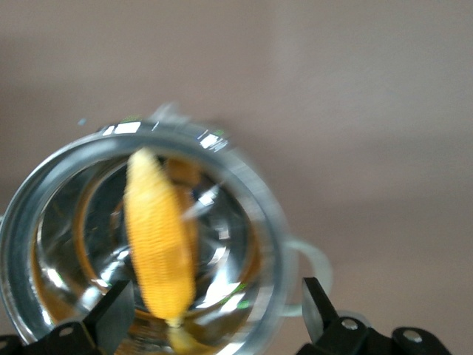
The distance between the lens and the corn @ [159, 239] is 22.9 centimeters.
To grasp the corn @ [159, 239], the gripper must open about 4.7 centimeters.
